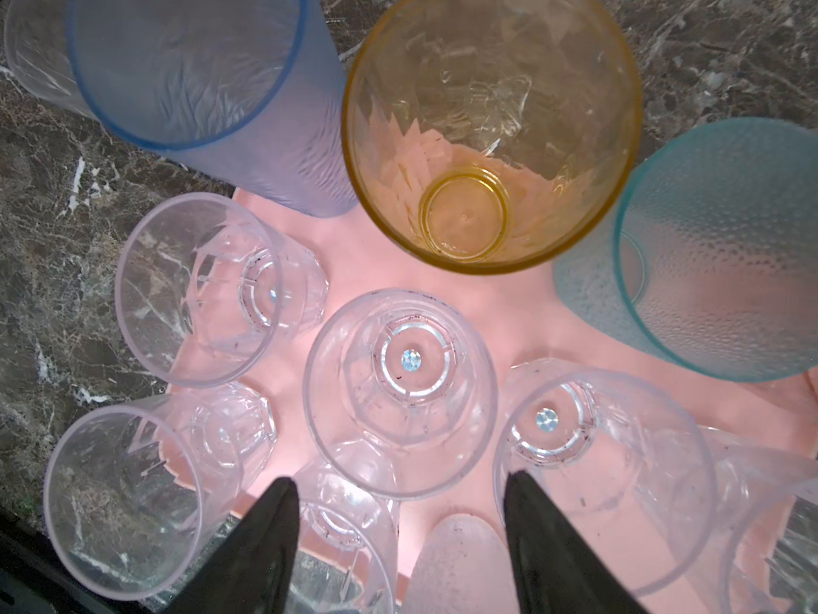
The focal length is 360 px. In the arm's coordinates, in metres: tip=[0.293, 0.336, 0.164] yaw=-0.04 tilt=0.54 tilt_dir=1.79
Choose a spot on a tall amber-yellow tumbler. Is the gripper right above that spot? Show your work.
Tall amber-yellow tumbler: pixel (494, 204)
Spot straight below the gripper: (433, 381)
Offset right in the image ≈ 0.042 m
Offset up in the image ≈ 0.109 m
Image right, in the arm's axes = (cos(yaw), sin(yaw)) = (cos(-0.04), sin(-0.04)) = (0.999, -0.040)
Image up, in the arm's axes = (-sin(yaw), cos(yaw)) = (0.040, 0.999)
Move = offset right × image right + offset up × image up = 0.042 × (0.999, -0.040) + 0.109 × (0.040, 0.999) = (0.046, 0.107) m
Goal = tip + move = (0.293, 0.336) + (0.046, 0.107) = (0.339, 0.443) m
Distance to move = √(0.046² + 0.107²) = 0.116 m
Lined up (within 0.02 m)? 0.116 ≥ 0.02, so no
